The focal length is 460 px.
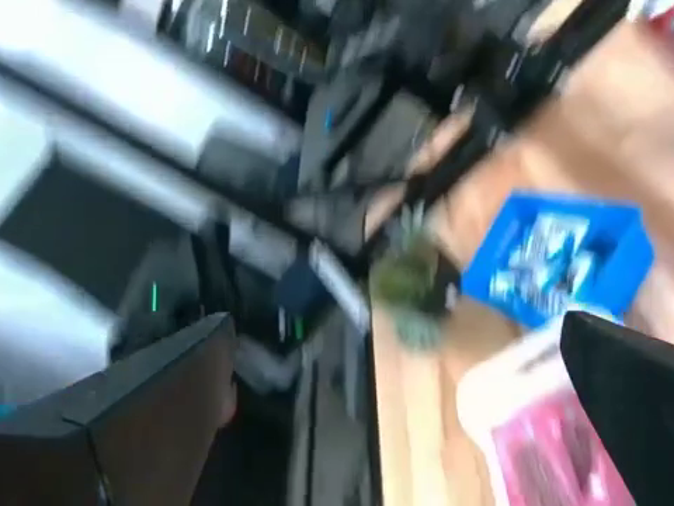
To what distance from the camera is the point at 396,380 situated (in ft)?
1.904

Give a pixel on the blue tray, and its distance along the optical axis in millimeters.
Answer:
(558, 263), 386 millimeters

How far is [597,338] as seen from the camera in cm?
9.0

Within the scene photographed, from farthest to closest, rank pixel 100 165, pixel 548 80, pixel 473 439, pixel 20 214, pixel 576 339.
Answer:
pixel 100 165
pixel 20 214
pixel 548 80
pixel 473 439
pixel 576 339

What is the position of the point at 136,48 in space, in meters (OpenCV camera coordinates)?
(-1.286, -1.319, 2.993)

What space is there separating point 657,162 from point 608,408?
0.404 m

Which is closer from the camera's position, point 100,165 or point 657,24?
point 657,24

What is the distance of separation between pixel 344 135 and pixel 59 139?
79.48 inches

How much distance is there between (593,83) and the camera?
1.693 feet

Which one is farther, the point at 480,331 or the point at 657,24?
the point at 480,331

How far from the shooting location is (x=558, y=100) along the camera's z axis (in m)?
0.558

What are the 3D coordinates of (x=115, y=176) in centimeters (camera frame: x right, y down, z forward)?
(-118.1, -41.0, 250.0)

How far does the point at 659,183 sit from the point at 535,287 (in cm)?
14.1

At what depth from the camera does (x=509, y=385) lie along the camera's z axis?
0.402 metres

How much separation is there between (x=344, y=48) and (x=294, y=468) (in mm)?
2348

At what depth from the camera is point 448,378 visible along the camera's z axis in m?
0.499

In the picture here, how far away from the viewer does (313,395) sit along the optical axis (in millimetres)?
2569

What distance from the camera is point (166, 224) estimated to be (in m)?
2.487
